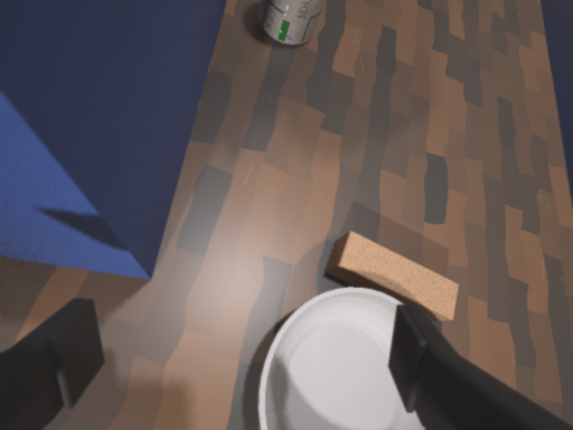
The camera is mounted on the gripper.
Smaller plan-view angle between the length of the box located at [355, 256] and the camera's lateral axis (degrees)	22
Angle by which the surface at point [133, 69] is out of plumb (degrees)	0
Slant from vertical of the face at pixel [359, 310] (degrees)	42
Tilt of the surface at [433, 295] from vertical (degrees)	90
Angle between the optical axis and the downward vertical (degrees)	25
